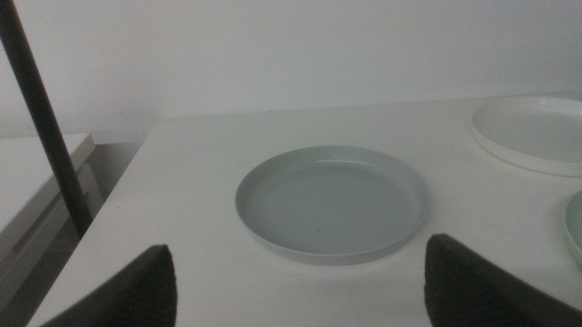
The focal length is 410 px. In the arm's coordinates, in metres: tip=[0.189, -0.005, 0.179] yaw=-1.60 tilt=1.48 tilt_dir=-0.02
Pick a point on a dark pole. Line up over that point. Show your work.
Dark pole: pixel (42, 118)
Going straight down, the gripper lands: below the picture
Error right in the picture ≈ -0.246 m
Error up in the picture ≈ 0.286 m
Picture right, in the arm's axes = (cos(yaw), sin(yaw)) = (cos(-1.60), sin(-1.60)) = (-0.029, -1.000)
Picture up, in the arm's axes = (-sin(yaw), cos(yaw)) = (1.000, -0.029)
Move = error right * picture right + error up * picture up = -0.246 * (-0.029, -1.000) + 0.286 * (1.000, -0.029) = (0.293, 0.238) m
Target = tip + move = (0.189, -0.005) + (0.293, 0.238) = (0.482, 0.233) m
Length of the move = sqrt(0.293^2 + 0.238^2) = 0.377 m
Lined up already (within 0.02 m)? 0.377 >= 0.02, so no
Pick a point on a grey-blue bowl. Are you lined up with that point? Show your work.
Grey-blue bowl: pixel (332, 202)
Going straight down, the gripper lands: below the picture
Error right in the picture ≈ 0.028 m
Error up in the picture ≈ 0.256 m
Picture right, in the arm's axes = (cos(yaw), sin(yaw)) = (cos(-1.60), sin(-1.60)) = (-0.029, -1.000)
Picture up, in the arm's axes = (-sin(yaw), cos(yaw)) = (1.000, -0.029)
Move = error right * picture right + error up * picture up = 0.028 * (-0.029, -1.000) + 0.256 * (1.000, -0.029) = (0.255, -0.035) m
Target = tip + move = (0.189, -0.005) + (0.255, -0.035) = (0.444, -0.040) m
Length of the move = sqrt(0.255^2 + (-0.035)^2) = 0.257 m
Lined up (within 0.02 m)? 0.257 >= 0.02, so no
